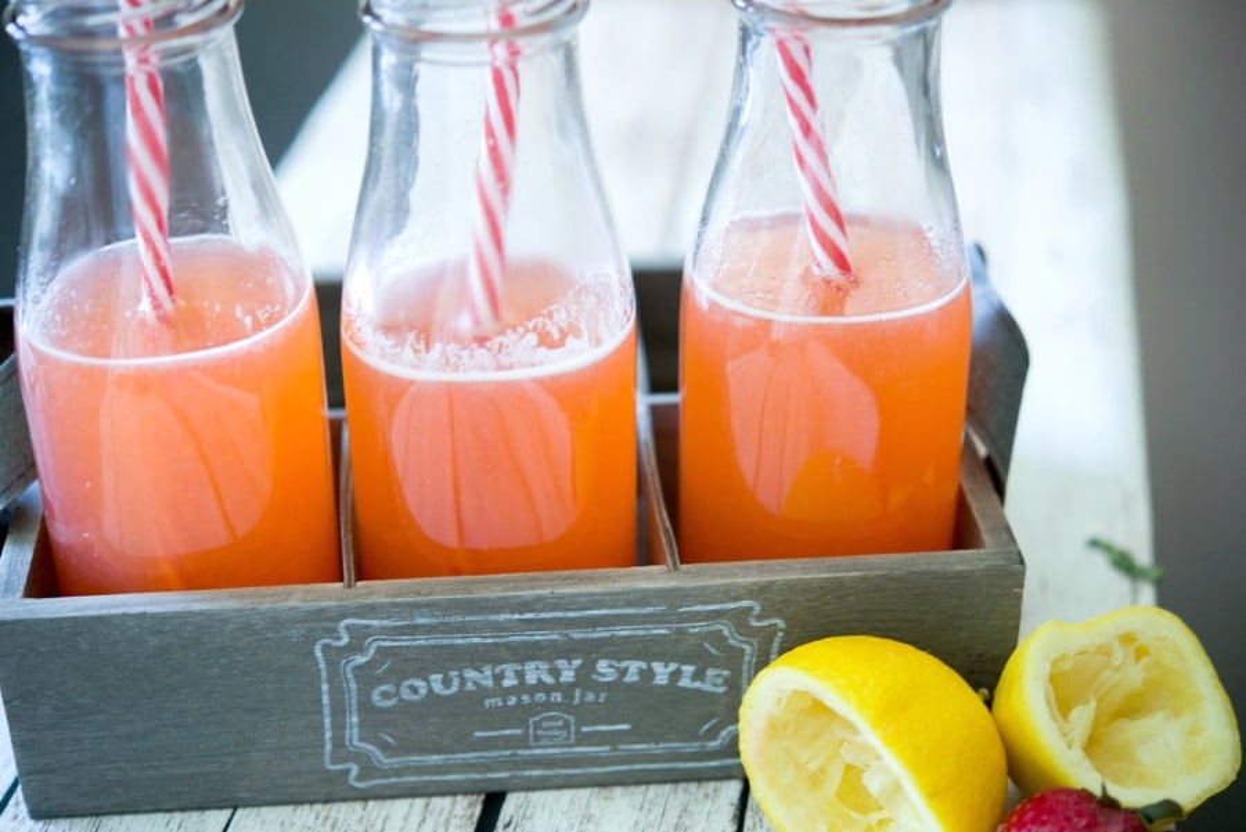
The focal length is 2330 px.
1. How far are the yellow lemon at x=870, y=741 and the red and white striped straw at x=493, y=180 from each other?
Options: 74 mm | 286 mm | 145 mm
145 mm
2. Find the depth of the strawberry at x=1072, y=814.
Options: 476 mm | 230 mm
476 mm
